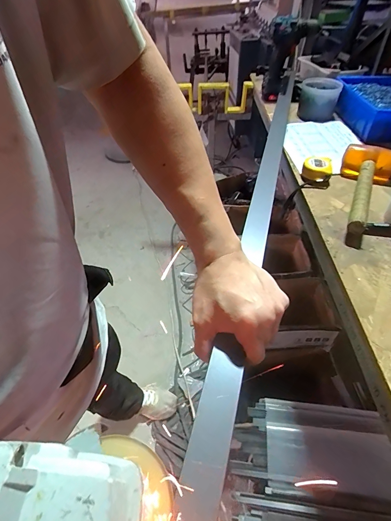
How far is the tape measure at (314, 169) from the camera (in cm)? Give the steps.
Endpoints: (301, 170), (332, 170)
Physical size ≈ 7.0 cm
Apparent size = 332 − 301 = 31 px
Focal length ≈ 300 px
Distance = focal length × physical size ÷ apparent size = 300 × 7.0 ÷ 31 = 67.7 cm
